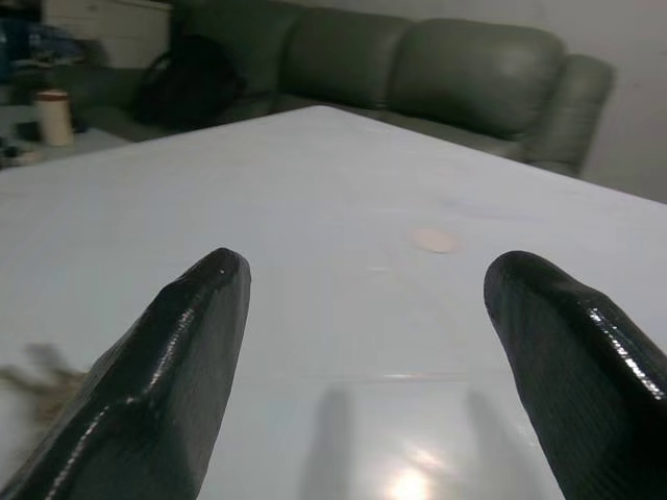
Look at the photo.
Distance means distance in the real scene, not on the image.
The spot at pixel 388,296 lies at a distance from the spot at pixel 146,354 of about 10.2 inches.
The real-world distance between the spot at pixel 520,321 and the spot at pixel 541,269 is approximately 0.5 inches.
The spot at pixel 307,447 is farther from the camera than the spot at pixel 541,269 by 4.2 inches.
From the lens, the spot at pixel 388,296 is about 12.1 inches away.
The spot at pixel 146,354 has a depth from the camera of 2.4 inches.
